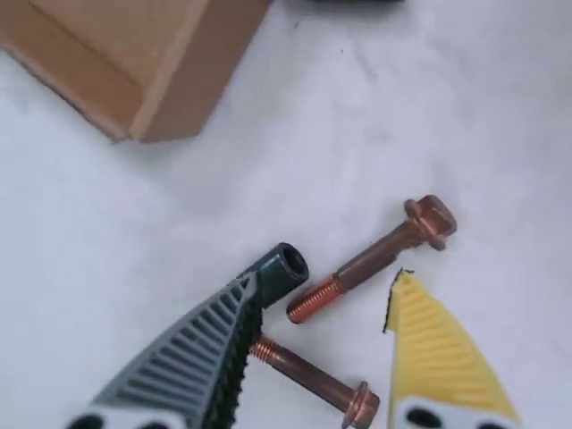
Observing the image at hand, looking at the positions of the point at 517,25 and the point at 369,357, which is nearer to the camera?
the point at 517,25

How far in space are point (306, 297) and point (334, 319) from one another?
0.059ft

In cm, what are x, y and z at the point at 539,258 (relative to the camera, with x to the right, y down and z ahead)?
(9.8, 1.7, 15.7)

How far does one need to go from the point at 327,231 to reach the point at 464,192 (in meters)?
0.058

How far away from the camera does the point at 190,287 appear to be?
0.212 m

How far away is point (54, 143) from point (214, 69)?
0.361ft

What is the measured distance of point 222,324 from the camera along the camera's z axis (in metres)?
0.105

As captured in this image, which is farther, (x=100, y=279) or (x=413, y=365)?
(x=100, y=279)

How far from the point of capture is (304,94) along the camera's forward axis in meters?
0.170

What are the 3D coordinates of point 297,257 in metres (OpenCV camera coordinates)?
(0.005, 0.020, 0.183)

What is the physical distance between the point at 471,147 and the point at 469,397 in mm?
101

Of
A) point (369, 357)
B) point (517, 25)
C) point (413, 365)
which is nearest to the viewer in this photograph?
point (413, 365)

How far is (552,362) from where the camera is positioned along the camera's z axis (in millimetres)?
166

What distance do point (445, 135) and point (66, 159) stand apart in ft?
0.613

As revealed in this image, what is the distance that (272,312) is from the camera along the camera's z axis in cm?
20.1

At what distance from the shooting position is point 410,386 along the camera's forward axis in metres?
0.086

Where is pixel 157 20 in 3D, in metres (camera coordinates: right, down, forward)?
(-0.056, -0.085, 0.178)

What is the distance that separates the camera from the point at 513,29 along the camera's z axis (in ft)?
0.461

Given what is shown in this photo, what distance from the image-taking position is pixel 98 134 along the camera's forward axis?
204 mm

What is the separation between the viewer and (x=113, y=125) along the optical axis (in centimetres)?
15.2

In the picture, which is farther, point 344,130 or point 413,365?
point 344,130

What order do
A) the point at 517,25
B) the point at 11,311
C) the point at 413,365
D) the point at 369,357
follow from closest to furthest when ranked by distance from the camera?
the point at 413,365 → the point at 517,25 → the point at 369,357 → the point at 11,311

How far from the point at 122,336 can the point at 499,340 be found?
19.6cm
